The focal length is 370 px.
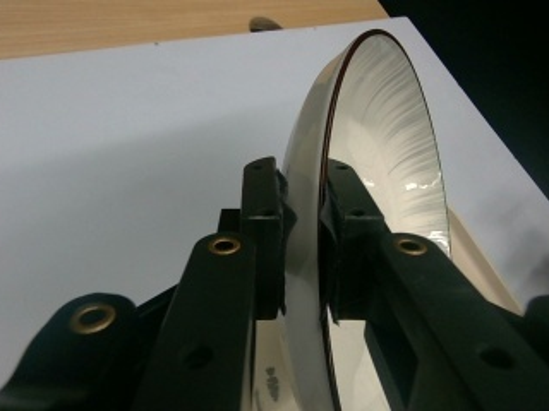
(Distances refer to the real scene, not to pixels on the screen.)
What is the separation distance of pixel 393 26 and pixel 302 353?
527 millimetres

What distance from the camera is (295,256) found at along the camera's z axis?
0.094 metres

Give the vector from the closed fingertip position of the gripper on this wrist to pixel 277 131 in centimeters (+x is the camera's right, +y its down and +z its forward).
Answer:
(-0.1, -6.2, 22.6)

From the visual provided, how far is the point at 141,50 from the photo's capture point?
305 mm

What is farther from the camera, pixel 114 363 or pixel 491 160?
pixel 491 160

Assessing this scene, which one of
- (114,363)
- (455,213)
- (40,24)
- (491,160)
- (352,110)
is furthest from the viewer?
(491,160)

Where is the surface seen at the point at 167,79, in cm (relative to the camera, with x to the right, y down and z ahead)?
(-8.8, -10.3, 30.4)

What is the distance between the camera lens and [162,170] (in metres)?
0.268

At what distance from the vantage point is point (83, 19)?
0.315m

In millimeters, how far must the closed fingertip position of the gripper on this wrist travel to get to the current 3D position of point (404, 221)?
124

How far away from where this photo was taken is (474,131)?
0.487 metres

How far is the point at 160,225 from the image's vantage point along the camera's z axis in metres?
0.250

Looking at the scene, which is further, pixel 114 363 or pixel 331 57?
pixel 331 57

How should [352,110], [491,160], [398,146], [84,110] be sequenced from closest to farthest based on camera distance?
[352,110], [398,146], [84,110], [491,160]

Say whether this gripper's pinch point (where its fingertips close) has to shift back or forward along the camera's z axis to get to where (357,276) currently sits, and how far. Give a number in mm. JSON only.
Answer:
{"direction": "back", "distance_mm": 22}

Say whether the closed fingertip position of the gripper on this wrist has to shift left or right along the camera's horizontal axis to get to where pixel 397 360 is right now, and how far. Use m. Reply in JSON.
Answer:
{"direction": "right", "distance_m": 0.021}

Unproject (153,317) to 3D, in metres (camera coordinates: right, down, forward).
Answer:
(-0.023, 0.021, 0.069)

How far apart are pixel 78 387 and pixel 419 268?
0.060m

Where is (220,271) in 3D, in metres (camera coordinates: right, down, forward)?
(-0.010, 0.013, 0.071)

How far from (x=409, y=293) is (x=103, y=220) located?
21.6 cm

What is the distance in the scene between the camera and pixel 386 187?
20.5 cm

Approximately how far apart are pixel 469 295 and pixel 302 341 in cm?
4.0

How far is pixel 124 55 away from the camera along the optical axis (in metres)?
0.296

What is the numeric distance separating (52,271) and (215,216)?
0.354 ft

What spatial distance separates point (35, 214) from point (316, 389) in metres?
0.205

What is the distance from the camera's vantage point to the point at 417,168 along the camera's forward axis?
0.702ft

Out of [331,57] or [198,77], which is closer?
[198,77]
